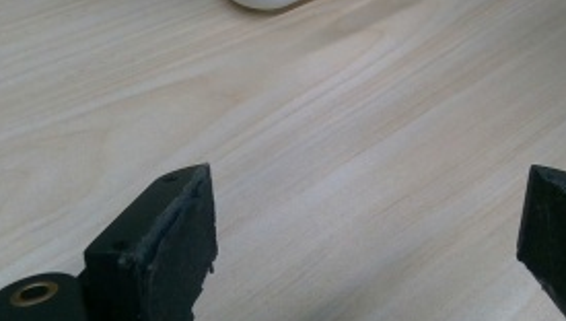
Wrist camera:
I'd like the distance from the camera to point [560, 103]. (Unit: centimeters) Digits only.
20.0
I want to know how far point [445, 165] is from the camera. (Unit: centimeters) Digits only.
18.0
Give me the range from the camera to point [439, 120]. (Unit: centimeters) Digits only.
19.2
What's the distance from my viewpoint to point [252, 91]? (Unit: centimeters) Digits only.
19.5
